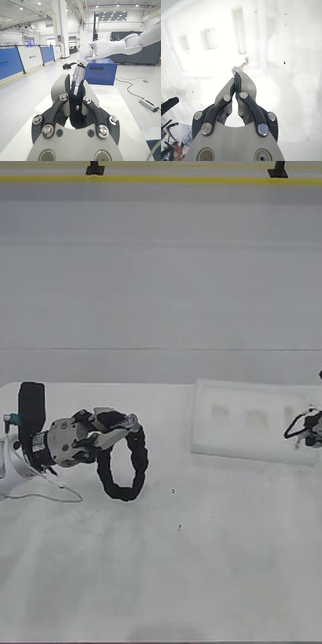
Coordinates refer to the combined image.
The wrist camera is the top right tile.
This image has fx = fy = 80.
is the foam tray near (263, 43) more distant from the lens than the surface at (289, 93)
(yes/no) no
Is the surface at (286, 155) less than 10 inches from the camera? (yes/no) no
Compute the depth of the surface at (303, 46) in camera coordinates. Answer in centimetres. 17.2 centimetres
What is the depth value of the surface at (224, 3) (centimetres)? 14.6 centimetres
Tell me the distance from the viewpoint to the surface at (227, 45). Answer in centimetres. 18.6 centimetres
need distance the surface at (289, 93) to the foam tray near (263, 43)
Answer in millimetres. 172 millimetres
